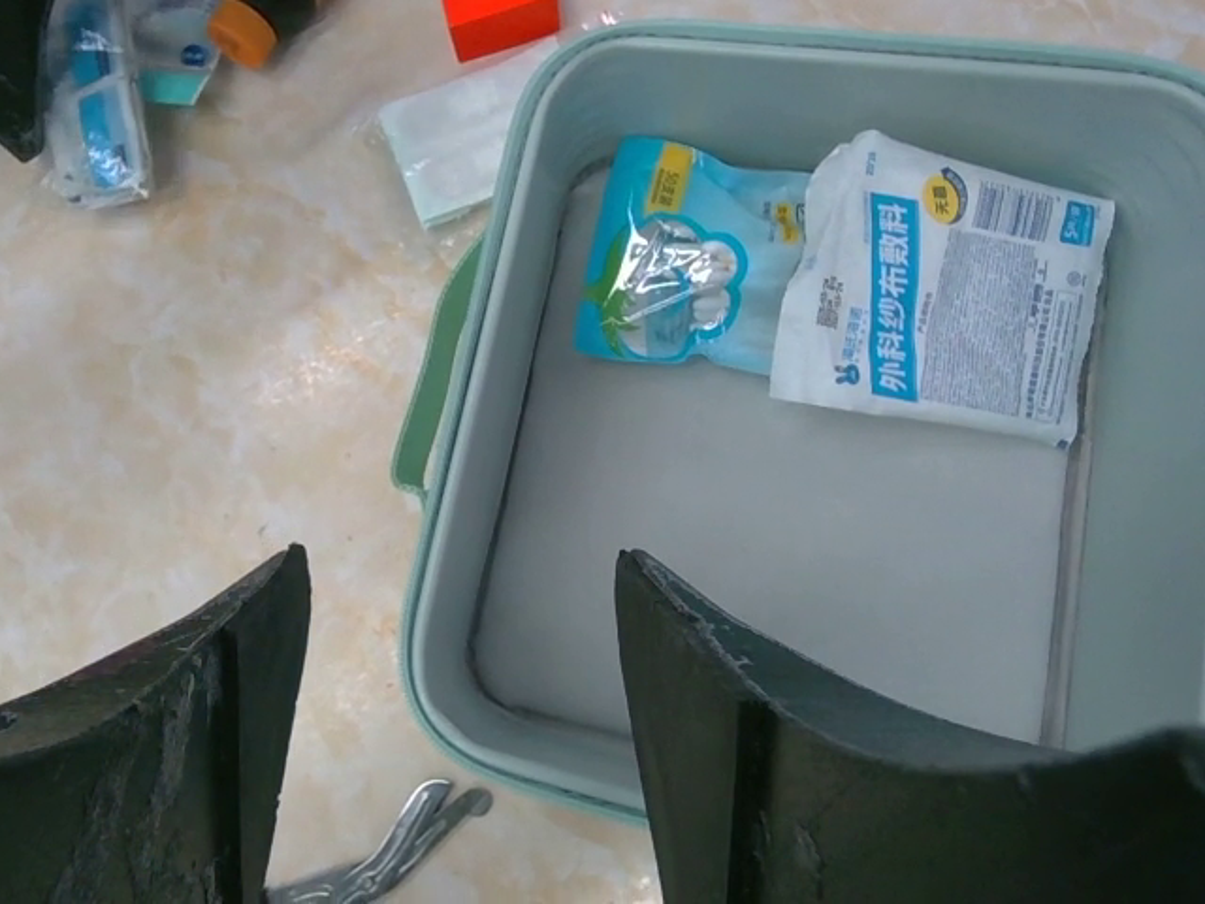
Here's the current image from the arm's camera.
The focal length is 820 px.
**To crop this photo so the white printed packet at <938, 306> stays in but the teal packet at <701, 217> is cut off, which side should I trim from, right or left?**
Left.

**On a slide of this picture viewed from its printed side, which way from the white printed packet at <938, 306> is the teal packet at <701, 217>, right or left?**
Left.

